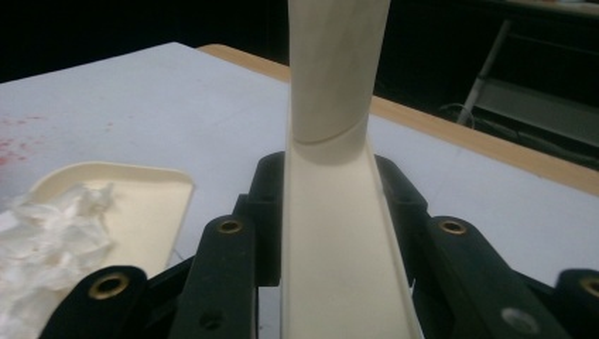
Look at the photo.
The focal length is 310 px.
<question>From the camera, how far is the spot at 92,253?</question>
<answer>I'd say 8.2 inches.</answer>
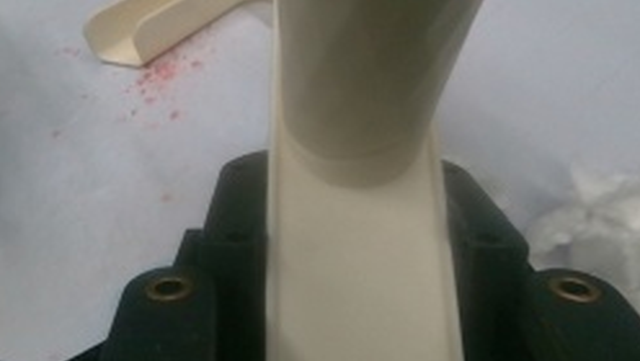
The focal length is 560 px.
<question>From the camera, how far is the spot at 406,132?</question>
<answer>I'd say 3.5 inches.</answer>
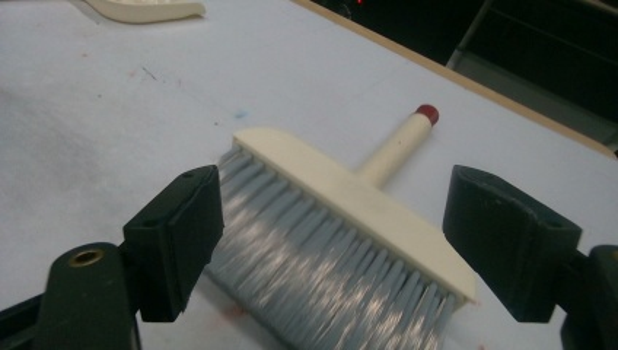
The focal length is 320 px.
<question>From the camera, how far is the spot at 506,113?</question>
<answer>I'd say 14.6 inches.</answer>
